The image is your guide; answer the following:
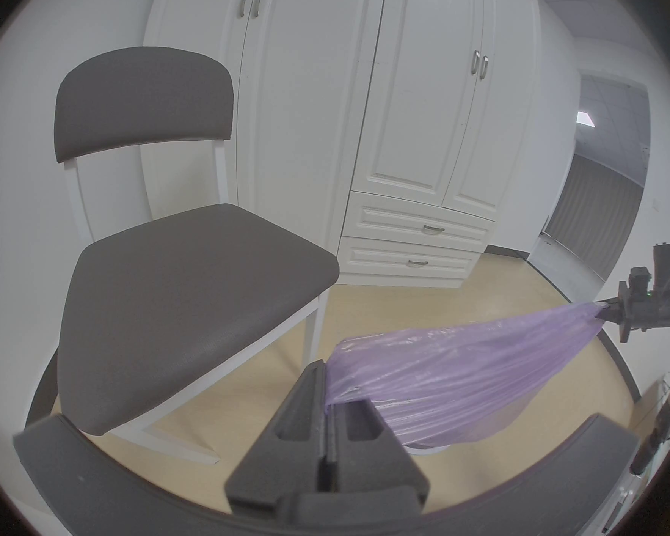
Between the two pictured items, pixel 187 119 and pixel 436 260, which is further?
pixel 436 260

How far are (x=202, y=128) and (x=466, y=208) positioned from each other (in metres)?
0.98

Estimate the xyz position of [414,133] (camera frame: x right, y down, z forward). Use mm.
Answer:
(281, -464, 572)

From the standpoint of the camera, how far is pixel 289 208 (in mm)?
687

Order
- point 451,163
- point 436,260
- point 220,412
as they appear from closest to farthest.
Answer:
point 220,412 → point 451,163 → point 436,260

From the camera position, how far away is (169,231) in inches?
11.07

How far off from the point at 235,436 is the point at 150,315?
442mm

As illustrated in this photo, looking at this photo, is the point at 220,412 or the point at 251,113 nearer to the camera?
the point at 220,412

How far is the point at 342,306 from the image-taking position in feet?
2.73

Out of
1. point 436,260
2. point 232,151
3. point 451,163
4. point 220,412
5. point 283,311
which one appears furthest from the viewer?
point 436,260

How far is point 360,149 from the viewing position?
23.33 inches

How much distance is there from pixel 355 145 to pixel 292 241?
1.516ft

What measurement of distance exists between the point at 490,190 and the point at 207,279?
1.07 metres

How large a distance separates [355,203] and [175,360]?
69.1 cm

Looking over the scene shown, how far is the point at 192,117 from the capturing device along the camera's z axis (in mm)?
279

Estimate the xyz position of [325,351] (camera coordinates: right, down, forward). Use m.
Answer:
(-0.032, 0.287, 0.650)

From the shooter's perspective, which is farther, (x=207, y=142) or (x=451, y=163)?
(x=451, y=163)

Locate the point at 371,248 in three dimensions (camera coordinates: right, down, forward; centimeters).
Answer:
(15.5, -8.4, 83.5)

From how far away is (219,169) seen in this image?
1.322ft

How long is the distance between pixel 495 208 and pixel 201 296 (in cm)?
115.1

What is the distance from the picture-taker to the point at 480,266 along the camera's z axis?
4.631ft

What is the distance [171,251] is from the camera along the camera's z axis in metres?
0.24

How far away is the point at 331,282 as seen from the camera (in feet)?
0.91
